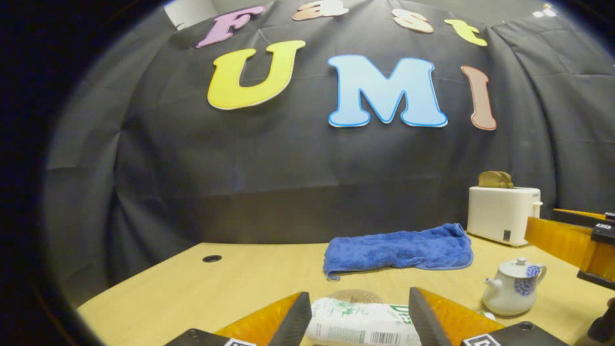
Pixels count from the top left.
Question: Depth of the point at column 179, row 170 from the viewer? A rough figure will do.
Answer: Maybe 46 centimeters.

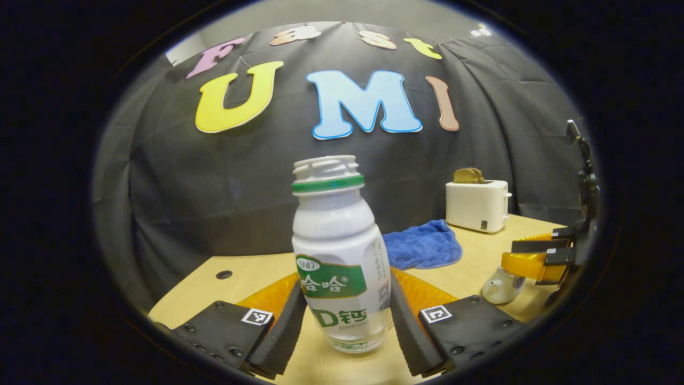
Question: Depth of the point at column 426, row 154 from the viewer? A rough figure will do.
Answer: Maybe 38 centimeters.

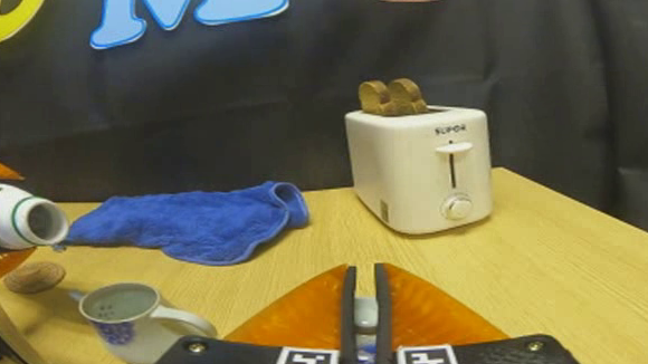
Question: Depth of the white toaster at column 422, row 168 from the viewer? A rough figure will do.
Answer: Maybe 35 centimeters.

